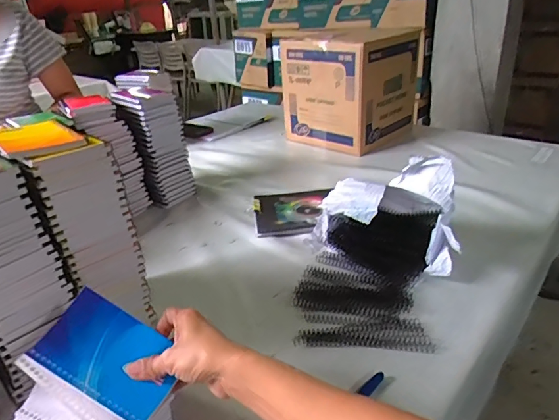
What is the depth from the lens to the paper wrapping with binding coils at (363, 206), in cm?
67.6
